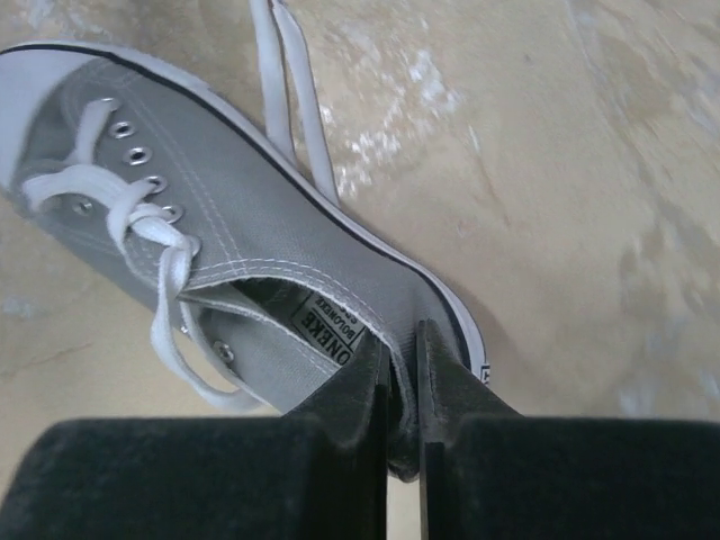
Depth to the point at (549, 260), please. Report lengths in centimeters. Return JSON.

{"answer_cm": 20.0}

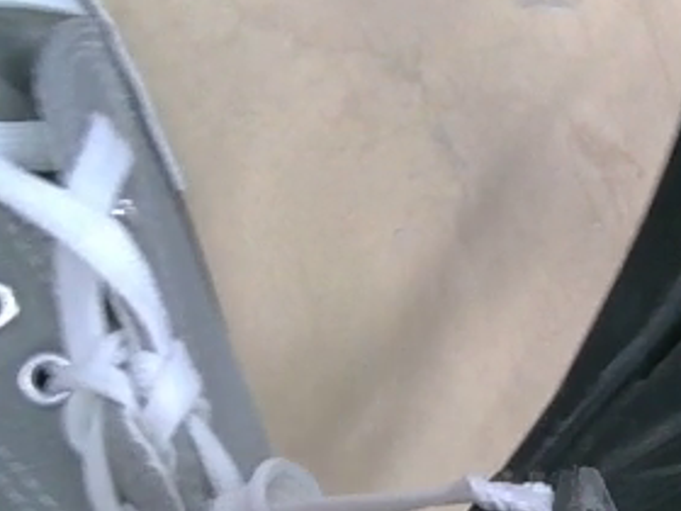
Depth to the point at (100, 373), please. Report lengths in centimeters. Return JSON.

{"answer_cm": 19.4}

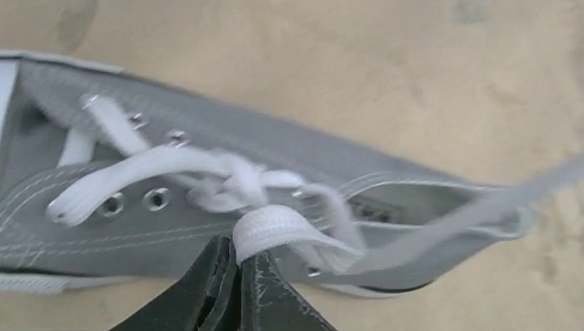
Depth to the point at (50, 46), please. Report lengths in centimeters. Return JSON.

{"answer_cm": 22.2}

